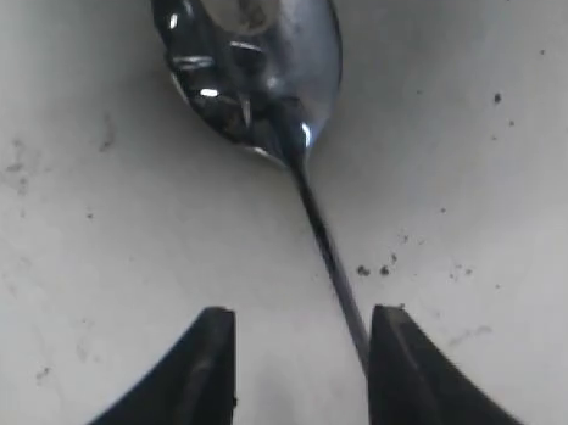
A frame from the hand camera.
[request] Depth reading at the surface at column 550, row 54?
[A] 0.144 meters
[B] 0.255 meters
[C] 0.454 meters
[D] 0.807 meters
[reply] [A]
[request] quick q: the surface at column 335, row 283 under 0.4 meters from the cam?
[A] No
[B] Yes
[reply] [B]
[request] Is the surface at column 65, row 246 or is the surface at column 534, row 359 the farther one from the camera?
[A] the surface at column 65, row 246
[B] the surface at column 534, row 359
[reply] [B]
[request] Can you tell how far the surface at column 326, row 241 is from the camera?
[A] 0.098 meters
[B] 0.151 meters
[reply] [B]
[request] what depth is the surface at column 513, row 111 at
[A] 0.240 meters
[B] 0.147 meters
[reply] [B]
